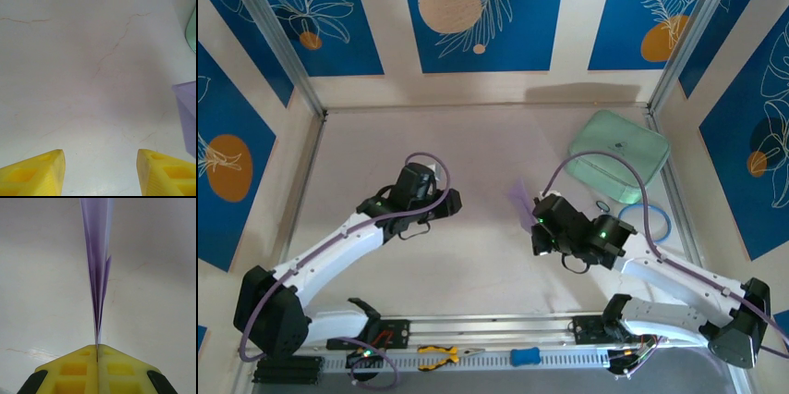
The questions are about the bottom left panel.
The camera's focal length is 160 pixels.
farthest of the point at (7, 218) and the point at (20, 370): the point at (7, 218)
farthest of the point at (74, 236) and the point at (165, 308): the point at (74, 236)
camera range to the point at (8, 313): 281 mm
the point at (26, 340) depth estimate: 268 mm
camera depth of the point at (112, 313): 249 mm
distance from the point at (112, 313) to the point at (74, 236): 147 mm
